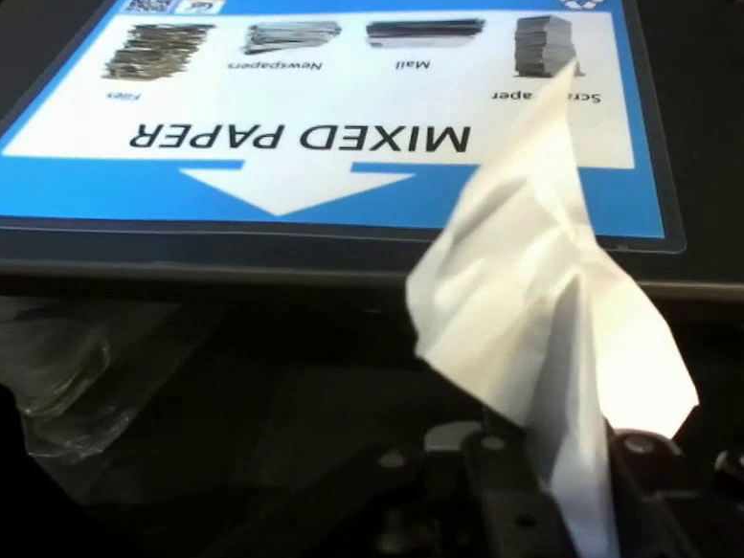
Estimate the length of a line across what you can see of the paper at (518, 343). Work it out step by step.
Real size: about 4.7 cm
Edge pixels: (439, 372), (645, 297)
Size in pixels = sqrt((645 - 439)^2 + (372 - 297)^2) = 219 px
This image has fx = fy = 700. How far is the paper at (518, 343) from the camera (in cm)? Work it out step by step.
Depth = focal length * real size / size in pixels = 700 * 4.7 / 219 = 15.0 cm
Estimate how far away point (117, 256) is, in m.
0.26
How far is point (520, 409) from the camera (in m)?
0.15
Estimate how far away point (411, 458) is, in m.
0.12
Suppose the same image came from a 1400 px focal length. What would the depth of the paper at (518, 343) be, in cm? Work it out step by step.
Depth = focal length * real size / size in pixels = 1400 * 4.7 / 219 = 30.0 cm
